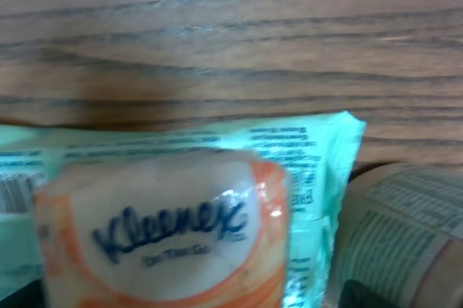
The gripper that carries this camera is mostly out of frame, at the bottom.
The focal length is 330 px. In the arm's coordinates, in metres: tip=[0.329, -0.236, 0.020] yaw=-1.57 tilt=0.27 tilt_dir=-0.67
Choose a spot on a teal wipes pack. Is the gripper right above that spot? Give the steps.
Teal wipes pack: at (0, 159)
Going straight down, the gripper lands at: (185, 298)
Offset right in the picture ≈ -0.049 m
Offset up in the picture ≈ 0.040 m
Picture right, in the arm's axes = (cos(yaw), sin(yaw)) = (cos(-1.57), sin(-1.57)) = (0.001, -1.000)
Picture up, in the arm's axes = (-sin(yaw), cos(yaw)) = (1.000, 0.001)
Move = offset right × picture right + offset up × picture up = -0.049 × (0.001, -1.000) + 0.040 × (1.000, 0.001) = (0.040, 0.049) m
Goal = tip + move = (0.329, -0.236) + (0.040, 0.049) = (0.369, -0.187) m
Length of the move = √(0.040² + 0.049²) = 0.063 m
Lined up (within 0.02 m)? 0.063 ≥ 0.02, so no
